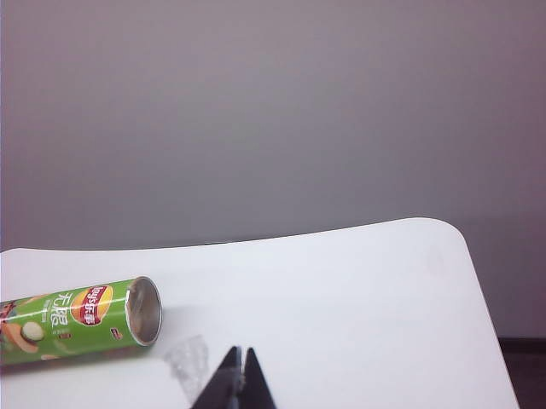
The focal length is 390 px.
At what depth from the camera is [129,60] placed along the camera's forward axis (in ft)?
2.557

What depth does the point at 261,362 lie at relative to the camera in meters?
0.357

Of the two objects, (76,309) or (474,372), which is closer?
(474,372)

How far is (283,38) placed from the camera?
70.0 centimetres

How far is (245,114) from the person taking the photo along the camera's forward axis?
79.8cm

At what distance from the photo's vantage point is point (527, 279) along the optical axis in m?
0.902

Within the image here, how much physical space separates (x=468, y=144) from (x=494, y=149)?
0.157ft

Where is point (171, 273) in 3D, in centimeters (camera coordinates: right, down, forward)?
(-13.6, 9.1, 49.7)

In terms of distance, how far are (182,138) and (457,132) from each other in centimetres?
56.5

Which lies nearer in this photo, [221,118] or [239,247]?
[239,247]

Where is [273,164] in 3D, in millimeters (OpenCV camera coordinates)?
(-10, -85, 853)

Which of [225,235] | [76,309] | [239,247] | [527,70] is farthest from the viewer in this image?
[225,235]

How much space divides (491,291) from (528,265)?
0.110m

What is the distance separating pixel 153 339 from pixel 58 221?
0.847 meters

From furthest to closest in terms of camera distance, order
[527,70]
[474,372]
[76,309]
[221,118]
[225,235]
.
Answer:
[225,235]
[221,118]
[527,70]
[76,309]
[474,372]

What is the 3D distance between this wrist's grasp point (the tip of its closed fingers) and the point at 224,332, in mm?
318

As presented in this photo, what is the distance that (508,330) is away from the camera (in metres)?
1.005

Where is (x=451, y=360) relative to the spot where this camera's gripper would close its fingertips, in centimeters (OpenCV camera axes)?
(15.1, 9.1, 22.3)

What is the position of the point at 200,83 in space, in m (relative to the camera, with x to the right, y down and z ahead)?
(-0.156, -0.241, 0.778)

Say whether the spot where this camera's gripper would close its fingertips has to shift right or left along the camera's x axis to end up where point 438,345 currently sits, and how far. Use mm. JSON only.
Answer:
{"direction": "right", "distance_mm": 146}

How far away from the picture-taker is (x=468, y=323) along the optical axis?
1.121ft

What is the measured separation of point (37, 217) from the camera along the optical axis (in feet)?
3.610

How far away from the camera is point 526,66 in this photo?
649 millimetres

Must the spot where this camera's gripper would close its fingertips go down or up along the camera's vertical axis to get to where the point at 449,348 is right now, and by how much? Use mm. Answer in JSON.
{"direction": "down", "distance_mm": 85}

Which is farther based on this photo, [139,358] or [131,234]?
[131,234]

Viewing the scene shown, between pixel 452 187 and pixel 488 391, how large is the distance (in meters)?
0.577

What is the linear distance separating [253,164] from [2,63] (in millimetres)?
581
